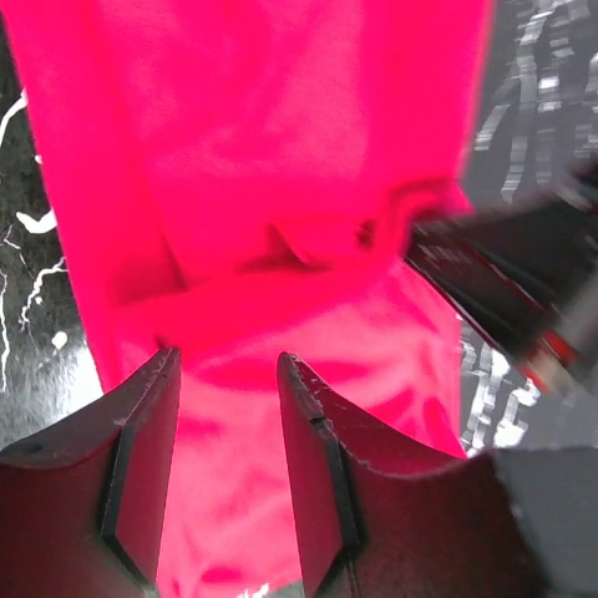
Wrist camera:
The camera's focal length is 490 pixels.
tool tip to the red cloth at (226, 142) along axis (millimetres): 92
